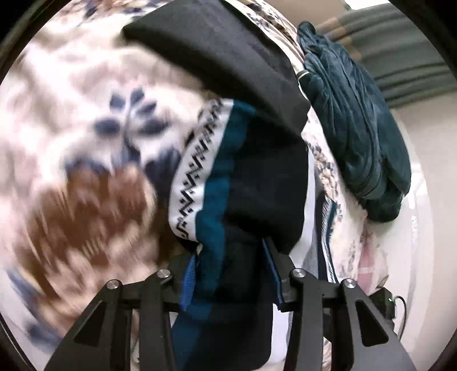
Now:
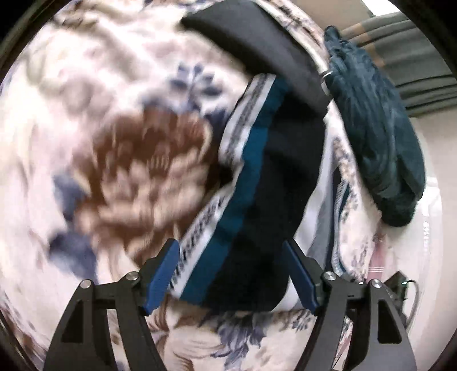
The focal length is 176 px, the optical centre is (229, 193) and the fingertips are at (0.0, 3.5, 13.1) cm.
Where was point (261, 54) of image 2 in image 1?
[223, 62]
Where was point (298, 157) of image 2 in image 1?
[272, 210]
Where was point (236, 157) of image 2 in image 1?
[191, 233]
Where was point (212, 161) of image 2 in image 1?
[162, 229]
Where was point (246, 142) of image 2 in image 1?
[200, 207]
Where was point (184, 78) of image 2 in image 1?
[117, 116]
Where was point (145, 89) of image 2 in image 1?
[68, 145]
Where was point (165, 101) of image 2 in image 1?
[92, 157]
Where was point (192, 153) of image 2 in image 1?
[133, 228]
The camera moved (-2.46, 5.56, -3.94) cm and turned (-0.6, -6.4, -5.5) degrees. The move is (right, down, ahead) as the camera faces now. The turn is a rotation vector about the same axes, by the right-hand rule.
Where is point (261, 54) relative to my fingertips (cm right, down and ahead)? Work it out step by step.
Same point in image 1: (223, 62)
Lens distortion: too large to triangulate
Depth by eye ≈ 19.4 cm
Right of the camera ≈ 4.7 cm
Down from the camera ≈ -20.4 cm
From the fingertips = (right, down, depth) - fingertips = (4.7, -20.4, 19.4) - (0.0, 3.5, 13.1) = (4.7, -23.9, 6.3) cm
If I closed now, would that point be between the fingertips? no
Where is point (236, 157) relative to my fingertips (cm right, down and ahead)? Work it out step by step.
Same point in image 1: (191, 233)
Lens distortion: small
Corrected for the turn = (191, 233) rotated by (0.6, 6.4, 5.5) degrees = (208, 228)
Disparity in y = 228 - 157 = 71 px
Pixels from centre = 228 - 193 = 35 px
Depth = (focal length · move down - pixels from centre · move ahead) / disparity = (176 · 5.56 - 35 · (-3.94)) / 71 = (978.56 - (-137.9)) / 71 = 1116.46 / 71 = 15.7 cm
Right of the camera = (x - centre x) · depth / focal length = (236 - 229) · 15.7 / 176 = 0.6 cm
Down from the camera = (y - centre y) · depth / focal length = (157 - 193) · 15.7 / 176 = -3.2 cm
From the fingertips = (right, down, depth) - fingertips = (0.6, -3.2, 15.7) - (0.0, 3.5, 13.1) = (0.6, -6.7, 2.6) cm
If I closed now, would that point be between the fingertips? no
